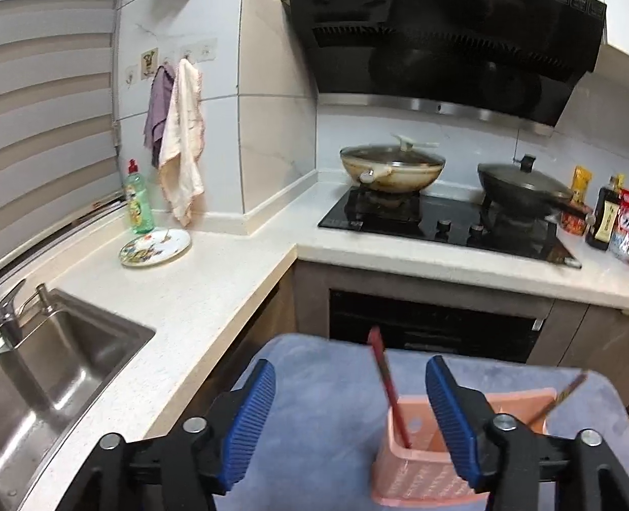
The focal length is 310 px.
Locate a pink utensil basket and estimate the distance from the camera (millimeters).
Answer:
(424, 469), 214 millimeters

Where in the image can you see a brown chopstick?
[564,395]

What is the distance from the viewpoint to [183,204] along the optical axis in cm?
77.0

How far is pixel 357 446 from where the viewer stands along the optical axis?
1.141 feet

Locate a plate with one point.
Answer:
(155,248)

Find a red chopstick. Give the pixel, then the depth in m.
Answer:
(388, 387), 0.241 m

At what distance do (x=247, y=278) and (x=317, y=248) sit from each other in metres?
0.20

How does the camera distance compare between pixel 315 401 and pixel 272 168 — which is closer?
pixel 315 401

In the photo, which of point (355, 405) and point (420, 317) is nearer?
point (355, 405)

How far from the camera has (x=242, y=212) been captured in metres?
0.78

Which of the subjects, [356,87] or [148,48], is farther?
[356,87]

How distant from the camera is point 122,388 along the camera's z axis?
35.6cm

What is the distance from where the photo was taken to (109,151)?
2.587 ft

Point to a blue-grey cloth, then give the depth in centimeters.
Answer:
(307, 509), 27.0 centimeters

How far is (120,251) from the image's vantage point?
71.1 cm

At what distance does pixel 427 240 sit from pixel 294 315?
421mm

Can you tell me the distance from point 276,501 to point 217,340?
0.854ft

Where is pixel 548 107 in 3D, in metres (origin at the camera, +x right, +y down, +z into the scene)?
(0.780, -0.538, 0.760)

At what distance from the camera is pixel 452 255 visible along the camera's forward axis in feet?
2.30

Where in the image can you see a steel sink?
(33,372)

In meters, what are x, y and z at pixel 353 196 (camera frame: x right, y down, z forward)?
(0.115, -0.177, 0.921)

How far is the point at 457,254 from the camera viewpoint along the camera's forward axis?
699 millimetres

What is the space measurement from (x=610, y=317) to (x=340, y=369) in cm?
77.9
